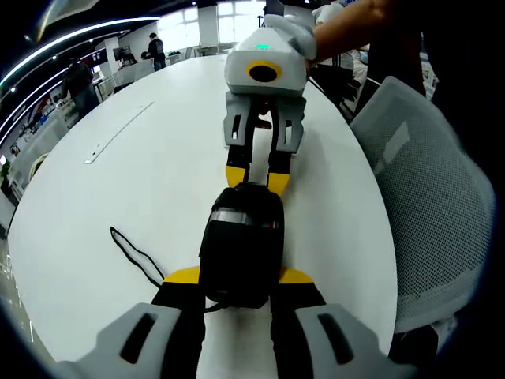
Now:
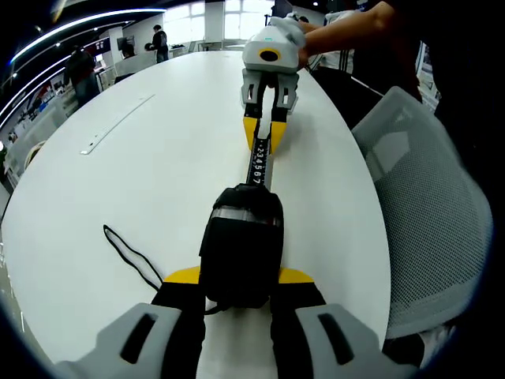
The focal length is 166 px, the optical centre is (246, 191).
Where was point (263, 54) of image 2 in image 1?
moved
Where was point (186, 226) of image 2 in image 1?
[187, 225]
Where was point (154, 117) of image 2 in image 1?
[154, 124]
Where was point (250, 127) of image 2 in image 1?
moved
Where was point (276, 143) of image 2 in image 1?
moved
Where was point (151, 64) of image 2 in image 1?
[148, 72]
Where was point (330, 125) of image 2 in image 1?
[327, 120]
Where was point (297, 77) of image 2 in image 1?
moved
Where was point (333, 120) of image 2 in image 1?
[330, 115]
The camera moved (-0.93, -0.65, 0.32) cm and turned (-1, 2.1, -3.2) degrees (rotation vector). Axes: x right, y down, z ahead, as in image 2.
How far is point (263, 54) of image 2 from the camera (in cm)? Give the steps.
Same point in image 1: it moved, so can't triangulate
Depth by eye ≈ 16.4 cm
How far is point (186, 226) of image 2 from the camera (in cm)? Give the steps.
Same point in image 1: (187, 225)
Lens distortion: small
Without the rotation = (187, 225) rotated by (1, -2.1, 3.2) degrees = (179, 219)
Disparity in x = 179 − 186 = -7 px, too small to triangulate
Depth by eye ≈ 17.1 cm
